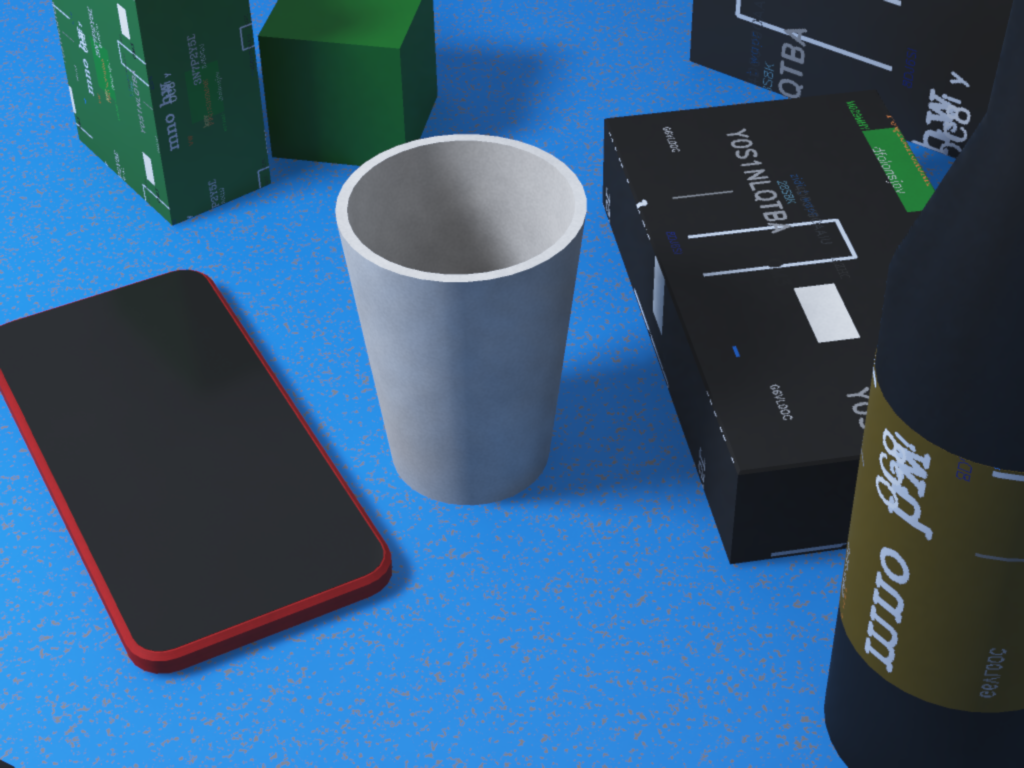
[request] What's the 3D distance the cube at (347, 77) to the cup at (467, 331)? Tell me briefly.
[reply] Just about 18.7 centimetres.
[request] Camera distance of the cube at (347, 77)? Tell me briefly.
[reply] Estimated at 64.0 centimetres.
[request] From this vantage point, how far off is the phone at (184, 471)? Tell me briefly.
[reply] Around 53.6 centimetres.
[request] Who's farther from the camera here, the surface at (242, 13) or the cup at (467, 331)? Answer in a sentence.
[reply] That's the surface at (242, 13).
